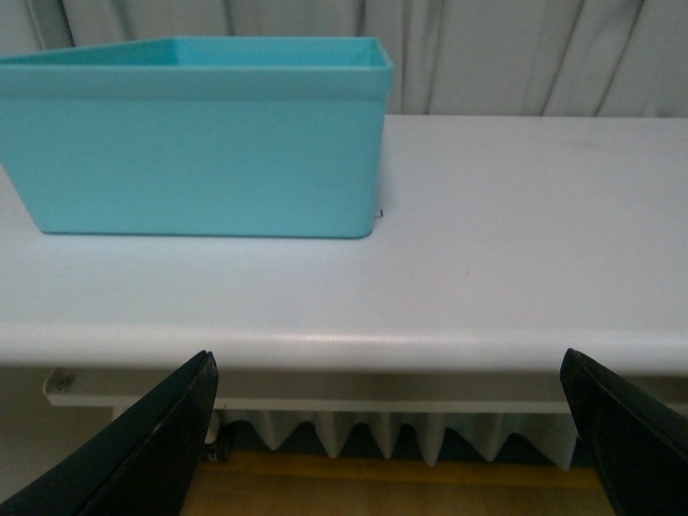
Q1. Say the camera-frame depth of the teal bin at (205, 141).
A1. 27.1 cm

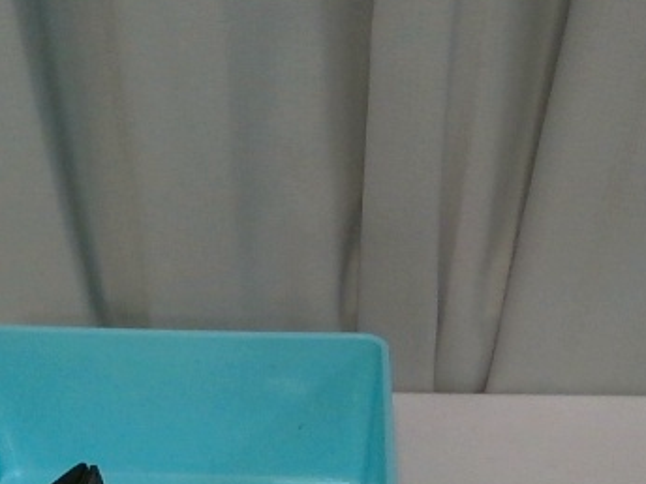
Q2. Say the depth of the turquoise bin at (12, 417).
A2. 43.8 cm

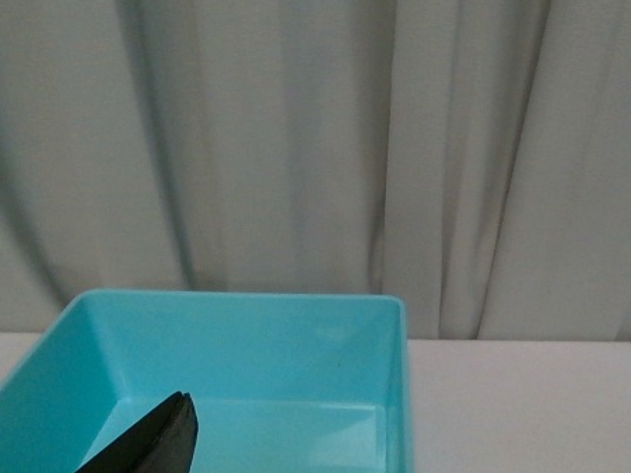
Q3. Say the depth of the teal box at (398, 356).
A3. 36.9 cm

